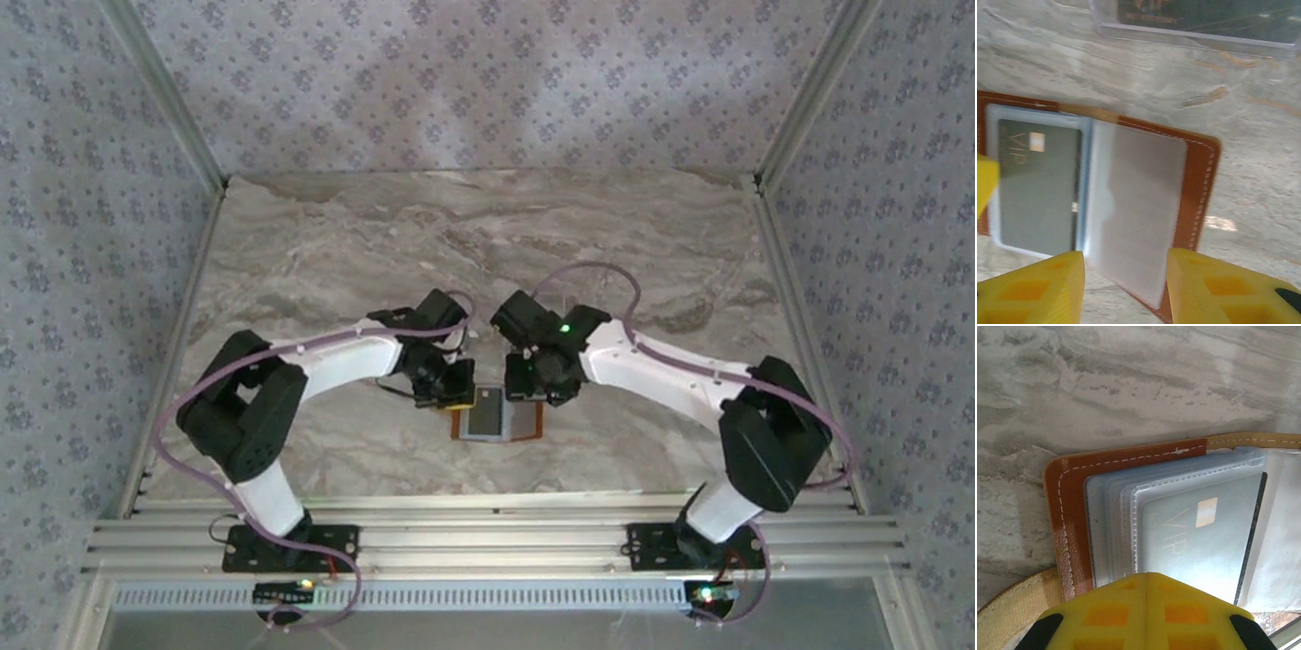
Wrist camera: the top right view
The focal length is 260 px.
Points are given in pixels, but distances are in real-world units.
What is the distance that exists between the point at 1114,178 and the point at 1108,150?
1.6 cm

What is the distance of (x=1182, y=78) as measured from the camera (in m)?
0.15

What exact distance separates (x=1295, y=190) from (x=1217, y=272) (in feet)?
0.35

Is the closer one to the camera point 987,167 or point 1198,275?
point 1198,275

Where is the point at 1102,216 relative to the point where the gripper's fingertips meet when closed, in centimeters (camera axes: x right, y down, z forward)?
(-1.7, -0.3, 6.6)

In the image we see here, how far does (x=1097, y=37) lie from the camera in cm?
14.6

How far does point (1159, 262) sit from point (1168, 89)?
0.10m

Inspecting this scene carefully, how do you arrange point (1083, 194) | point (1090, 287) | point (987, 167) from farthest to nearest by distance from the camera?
point (1090, 287), point (1083, 194), point (987, 167)

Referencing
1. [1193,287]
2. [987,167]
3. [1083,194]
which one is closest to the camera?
[1193,287]

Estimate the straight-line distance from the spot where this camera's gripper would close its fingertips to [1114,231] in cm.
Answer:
6.4

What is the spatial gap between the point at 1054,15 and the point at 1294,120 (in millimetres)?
144

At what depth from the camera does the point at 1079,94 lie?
0.511ft

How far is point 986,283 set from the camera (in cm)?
6.6

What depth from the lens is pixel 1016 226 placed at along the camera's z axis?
0.17 metres

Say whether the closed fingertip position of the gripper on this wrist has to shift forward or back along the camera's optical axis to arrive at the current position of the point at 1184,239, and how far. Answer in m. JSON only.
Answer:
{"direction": "forward", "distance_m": 0.059}

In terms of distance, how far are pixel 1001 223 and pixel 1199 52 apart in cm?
16.2

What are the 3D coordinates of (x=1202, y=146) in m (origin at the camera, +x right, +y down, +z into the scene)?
(0.035, -0.008, 0.149)

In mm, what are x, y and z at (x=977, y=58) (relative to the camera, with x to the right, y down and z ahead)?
(-101, -65, 158)

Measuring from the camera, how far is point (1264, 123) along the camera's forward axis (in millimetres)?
147

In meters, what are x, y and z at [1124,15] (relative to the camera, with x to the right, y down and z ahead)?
(-0.008, -0.079, 0.141)

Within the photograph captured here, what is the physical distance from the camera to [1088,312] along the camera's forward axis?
0.20 metres

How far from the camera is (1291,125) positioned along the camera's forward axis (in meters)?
0.14

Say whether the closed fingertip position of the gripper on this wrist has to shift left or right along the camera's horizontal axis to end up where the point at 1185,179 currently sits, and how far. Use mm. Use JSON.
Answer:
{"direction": "right", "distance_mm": 29}

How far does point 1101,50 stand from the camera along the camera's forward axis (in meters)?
0.15

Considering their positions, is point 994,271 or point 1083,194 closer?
point 1083,194

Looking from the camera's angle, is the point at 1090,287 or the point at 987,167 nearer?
the point at 987,167

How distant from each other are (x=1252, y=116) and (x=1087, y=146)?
0.09 meters
